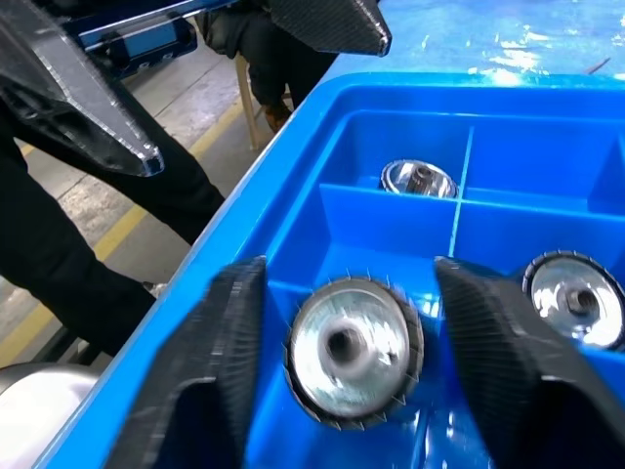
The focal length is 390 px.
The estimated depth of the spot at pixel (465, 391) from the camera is 90mm.
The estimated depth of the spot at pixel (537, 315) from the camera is 70mm.
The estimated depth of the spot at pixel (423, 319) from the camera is 108mm.
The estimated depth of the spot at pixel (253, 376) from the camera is 87mm.
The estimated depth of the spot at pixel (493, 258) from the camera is 148mm.
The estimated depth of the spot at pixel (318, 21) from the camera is 111mm.
